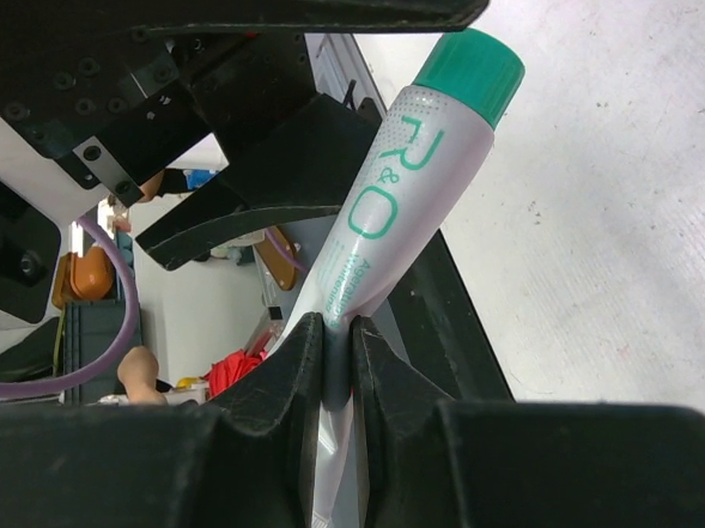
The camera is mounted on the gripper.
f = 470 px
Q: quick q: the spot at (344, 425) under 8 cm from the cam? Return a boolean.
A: false
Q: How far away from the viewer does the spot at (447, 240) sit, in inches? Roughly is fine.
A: 21 in
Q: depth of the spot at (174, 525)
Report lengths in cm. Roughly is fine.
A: 3 cm
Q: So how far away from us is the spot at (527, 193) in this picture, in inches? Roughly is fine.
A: 17 in
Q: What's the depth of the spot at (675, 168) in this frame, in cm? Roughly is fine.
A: 33 cm
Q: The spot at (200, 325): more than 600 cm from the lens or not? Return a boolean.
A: false
